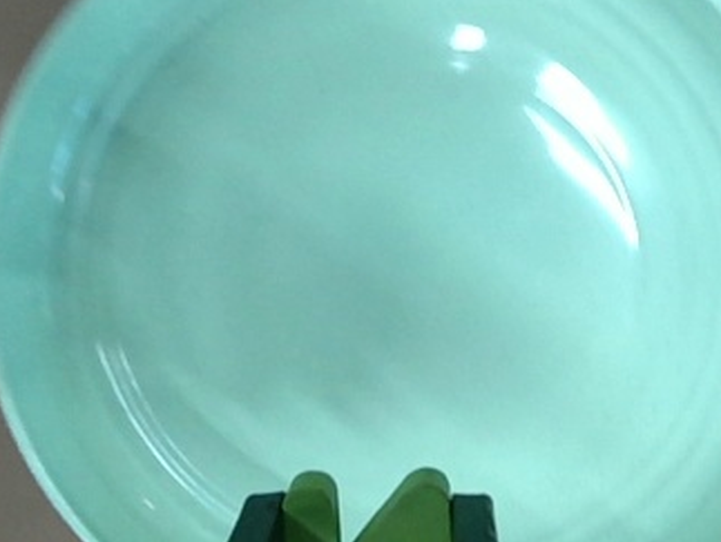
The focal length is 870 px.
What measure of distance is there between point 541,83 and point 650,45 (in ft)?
0.09

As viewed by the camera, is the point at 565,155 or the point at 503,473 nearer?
the point at 565,155

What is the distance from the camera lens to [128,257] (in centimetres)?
22.0

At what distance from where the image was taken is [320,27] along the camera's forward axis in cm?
20.2

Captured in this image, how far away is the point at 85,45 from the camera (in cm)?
19.6

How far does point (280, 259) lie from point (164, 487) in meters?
0.07

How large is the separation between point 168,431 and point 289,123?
8.6 cm

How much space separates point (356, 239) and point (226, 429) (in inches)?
2.41

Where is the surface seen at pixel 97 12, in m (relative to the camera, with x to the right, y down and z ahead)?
(-0.058, -0.057, 0.191)

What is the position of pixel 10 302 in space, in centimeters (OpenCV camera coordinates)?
(-8.4, 0.7, 21.5)

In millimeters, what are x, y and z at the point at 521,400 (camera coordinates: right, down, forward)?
(41, 33, 219)

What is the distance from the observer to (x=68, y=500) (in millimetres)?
220

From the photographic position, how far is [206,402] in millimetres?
228

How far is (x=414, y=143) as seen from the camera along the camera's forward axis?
206 mm

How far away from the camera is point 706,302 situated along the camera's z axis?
0.20 meters

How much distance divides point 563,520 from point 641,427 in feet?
0.10

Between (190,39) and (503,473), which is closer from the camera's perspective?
(190,39)

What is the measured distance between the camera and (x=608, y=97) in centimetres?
19.7

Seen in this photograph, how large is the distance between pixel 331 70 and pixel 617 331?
9.5 centimetres

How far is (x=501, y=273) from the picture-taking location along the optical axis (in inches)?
8.33
